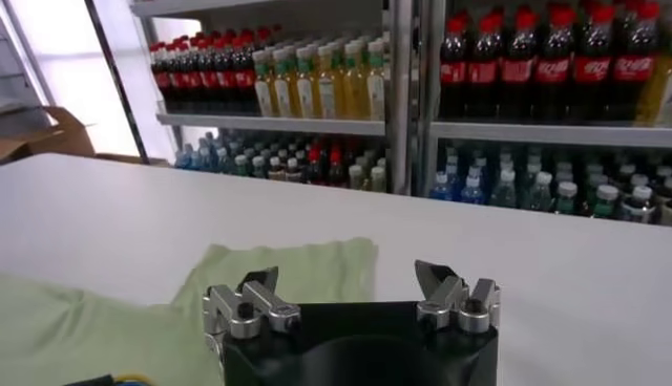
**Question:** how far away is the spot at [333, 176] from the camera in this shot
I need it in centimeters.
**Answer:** That's 107.6 cm.

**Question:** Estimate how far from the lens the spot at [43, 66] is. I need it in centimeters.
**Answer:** 242.9 cm, roughly.

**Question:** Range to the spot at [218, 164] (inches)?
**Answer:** Approximately 50.4 in.

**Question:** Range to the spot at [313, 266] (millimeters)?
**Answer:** Around 323 mm.

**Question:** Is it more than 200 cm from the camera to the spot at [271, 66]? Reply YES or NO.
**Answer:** NO

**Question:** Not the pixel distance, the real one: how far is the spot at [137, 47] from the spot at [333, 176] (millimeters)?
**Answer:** About 1741 mm, straight-line.

